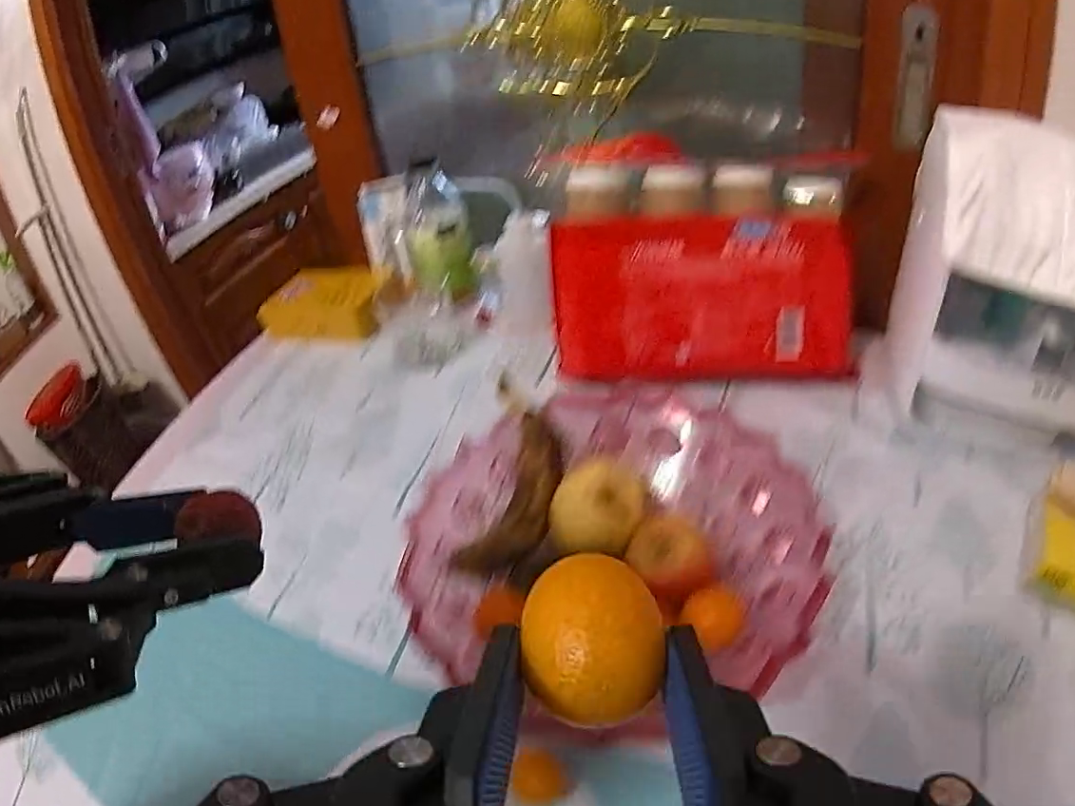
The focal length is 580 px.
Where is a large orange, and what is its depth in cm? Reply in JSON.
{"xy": [592, 638], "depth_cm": 10.8}
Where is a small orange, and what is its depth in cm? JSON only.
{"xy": [540, 775], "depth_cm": 30.5}
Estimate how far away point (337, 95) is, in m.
0.588
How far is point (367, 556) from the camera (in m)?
0.451
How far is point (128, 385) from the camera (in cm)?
124.9
